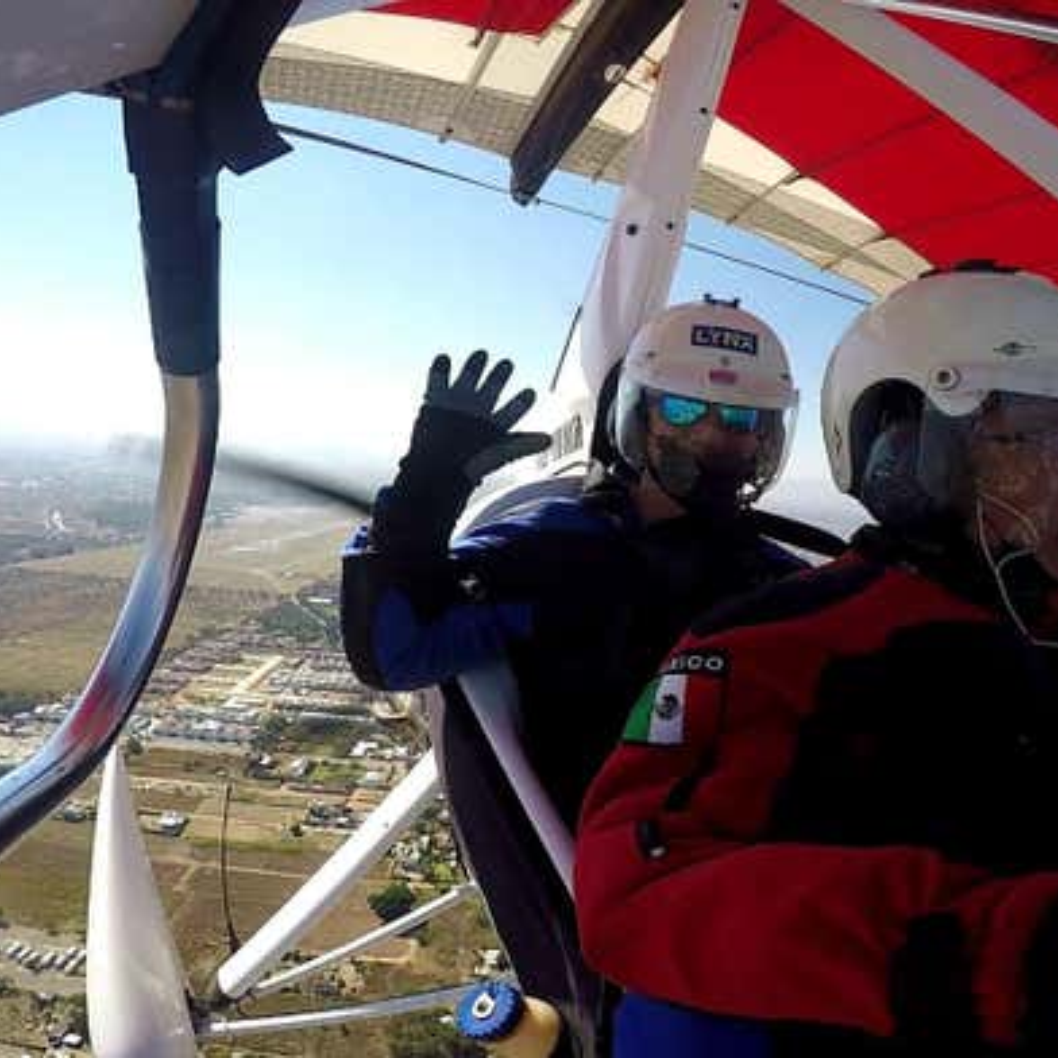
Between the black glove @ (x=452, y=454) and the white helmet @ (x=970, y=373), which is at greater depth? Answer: black glove
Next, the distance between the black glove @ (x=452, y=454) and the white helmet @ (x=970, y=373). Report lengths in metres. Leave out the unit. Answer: 0.70
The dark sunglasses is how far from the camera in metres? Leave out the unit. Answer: 1.59
